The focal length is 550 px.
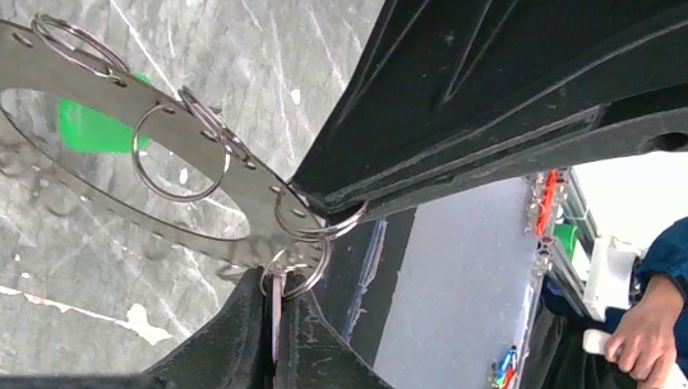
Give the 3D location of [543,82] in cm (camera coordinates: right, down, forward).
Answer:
(3.8, -2.2, 11.1)

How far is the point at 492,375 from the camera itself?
0.731 meters

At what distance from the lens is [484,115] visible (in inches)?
4.56

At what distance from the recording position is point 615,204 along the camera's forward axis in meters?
1.164

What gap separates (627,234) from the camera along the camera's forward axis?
1157 mm

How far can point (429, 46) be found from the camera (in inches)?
5.10

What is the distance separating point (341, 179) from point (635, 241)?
3.786 ft

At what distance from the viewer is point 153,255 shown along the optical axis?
11.28 inches

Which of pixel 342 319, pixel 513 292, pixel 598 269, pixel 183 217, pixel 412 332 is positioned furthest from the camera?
pixel 598 269

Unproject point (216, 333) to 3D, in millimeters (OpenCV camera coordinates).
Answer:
(-23, 25, 95)

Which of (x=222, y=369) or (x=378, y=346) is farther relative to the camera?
(x=378, y=346)

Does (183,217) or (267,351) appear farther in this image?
(183,217)

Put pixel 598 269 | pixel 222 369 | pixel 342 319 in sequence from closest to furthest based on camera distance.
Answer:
pixel 222 369, pixel 342 319, pixel 598 269

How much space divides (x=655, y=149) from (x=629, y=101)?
0.057ft

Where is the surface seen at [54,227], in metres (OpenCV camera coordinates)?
(-0.132, 0.015, 0.240)

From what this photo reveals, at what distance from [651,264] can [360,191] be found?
102.2 centimetres

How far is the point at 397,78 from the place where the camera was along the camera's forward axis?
13.0cm

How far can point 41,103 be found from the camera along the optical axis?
0.233 meters

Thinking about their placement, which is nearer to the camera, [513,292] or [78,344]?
[78,344]

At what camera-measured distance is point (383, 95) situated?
0.130m

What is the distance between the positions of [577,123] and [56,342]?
9.34 inches

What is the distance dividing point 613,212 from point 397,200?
115.0cm

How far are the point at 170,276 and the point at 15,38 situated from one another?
17.5 cm
